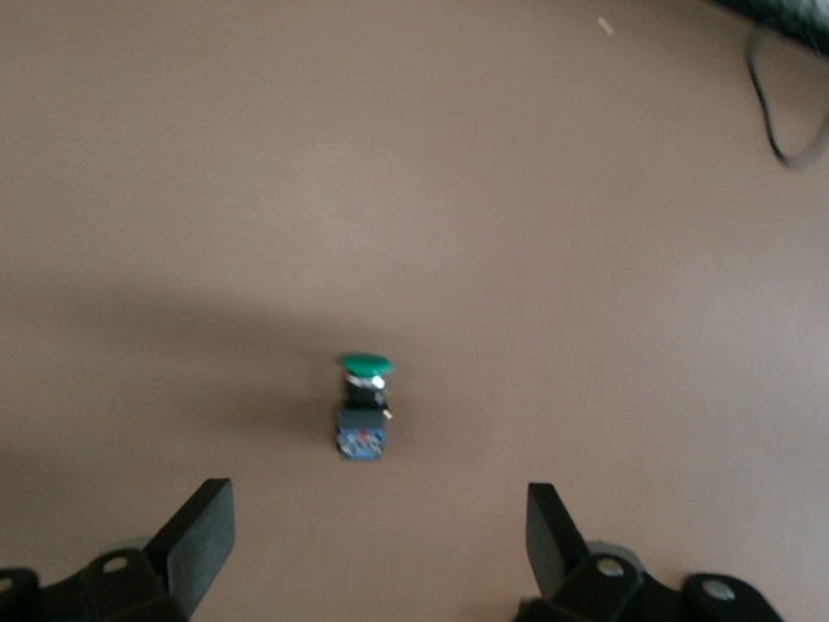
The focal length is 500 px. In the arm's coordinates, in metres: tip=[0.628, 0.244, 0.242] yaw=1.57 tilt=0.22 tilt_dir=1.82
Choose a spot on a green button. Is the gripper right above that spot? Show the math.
Green button: at (364, 366)
Where the gripper would land: (335, 369)
Offset right in the image ≈ 0.020 m
Offset up in the image ≈ 0.007 m
Image right, in the arm's axes = (cos(yaw), sin(yaw)) = (cos(1.57), sin(1.57)) = (0.001, 1.000)
Image up, in the arm's axes = (-sin(yaw), cos(yaw)) = (-1.000, 0.001)
Move = offset right × image right + offset up × image up = 0.020 × (0.001, 1.000) + 0.007 × (-1.000, 0.001) = (-0.007, 0.020) m
New position = tip + move = (0.628, 0.244) + (-0.007, 0.020) = (0.621, 0.264) m
Distance to move = √((-0.007)² + 0.020²) = 0.021 m
Lined up (within 0.02 m)? 0.021 ≥ 0.02, so no
